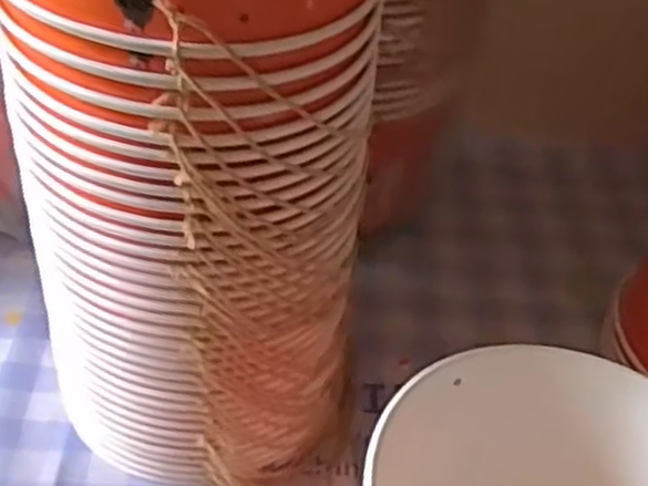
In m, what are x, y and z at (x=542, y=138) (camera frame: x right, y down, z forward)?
(0.198, -0.094, 0.783)

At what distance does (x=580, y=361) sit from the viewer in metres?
0.400

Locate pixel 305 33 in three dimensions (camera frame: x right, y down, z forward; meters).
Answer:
(-0.007, -0.077, 0.321)

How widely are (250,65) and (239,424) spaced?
0.209 metres

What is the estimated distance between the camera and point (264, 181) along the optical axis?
1.152 ft

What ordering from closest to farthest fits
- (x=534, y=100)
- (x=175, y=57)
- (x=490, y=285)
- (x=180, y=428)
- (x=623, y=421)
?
(x=175, y=57), (x=623, y=421), (x=180, y=428), (x=490, y=285), (x=534, y=100)

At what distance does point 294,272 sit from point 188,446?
0.397ft

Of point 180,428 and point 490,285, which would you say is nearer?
point 180,428

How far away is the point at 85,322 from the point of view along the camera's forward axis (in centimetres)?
42.5

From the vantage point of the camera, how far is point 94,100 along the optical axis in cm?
32.0

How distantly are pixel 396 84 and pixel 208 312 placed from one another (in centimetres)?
20.6

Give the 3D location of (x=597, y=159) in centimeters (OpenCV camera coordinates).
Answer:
(24.3, -7.3, 76.5)

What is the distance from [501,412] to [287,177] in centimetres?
15.2

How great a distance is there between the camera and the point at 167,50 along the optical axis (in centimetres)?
30.1

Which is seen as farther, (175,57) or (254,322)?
(254,322)

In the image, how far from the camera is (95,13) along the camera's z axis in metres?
0.300

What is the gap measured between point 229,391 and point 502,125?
0.453m

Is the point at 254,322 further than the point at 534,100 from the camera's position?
No

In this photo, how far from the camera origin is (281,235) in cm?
37.6

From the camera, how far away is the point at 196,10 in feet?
0.973

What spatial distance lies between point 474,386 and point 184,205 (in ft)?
0.526

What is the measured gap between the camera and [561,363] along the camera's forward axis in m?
0.401

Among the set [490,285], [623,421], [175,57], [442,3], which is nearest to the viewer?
[175,57]
